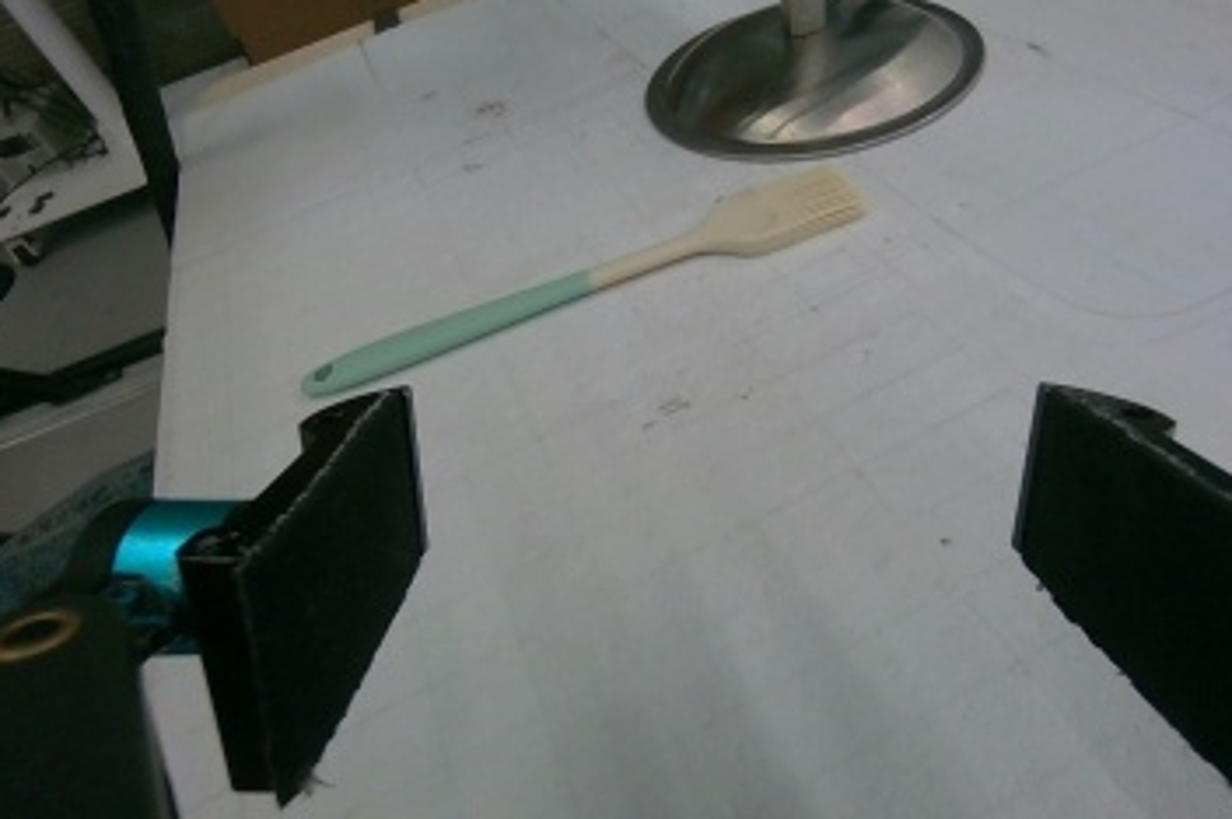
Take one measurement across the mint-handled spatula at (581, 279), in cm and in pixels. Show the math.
Actual size ~ 19.9 cm
Edges: (315, 368), (853, 189)
Size in pixels = sqrt((853 - 315)**2 + (368 - 189)**2) = 567 px
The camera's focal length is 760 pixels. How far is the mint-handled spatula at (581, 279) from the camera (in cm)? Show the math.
Depth = focal length * actual size / size in pixels = 760 * 19.9 / 567 = 26.7 cm
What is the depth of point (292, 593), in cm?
7.1
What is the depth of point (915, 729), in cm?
15.2
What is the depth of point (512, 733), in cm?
17.0
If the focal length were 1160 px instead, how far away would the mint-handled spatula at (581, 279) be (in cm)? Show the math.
Depth = focal length * actual size / size in pixels = 1160 * 19.9 / 567 = 40.7 cm
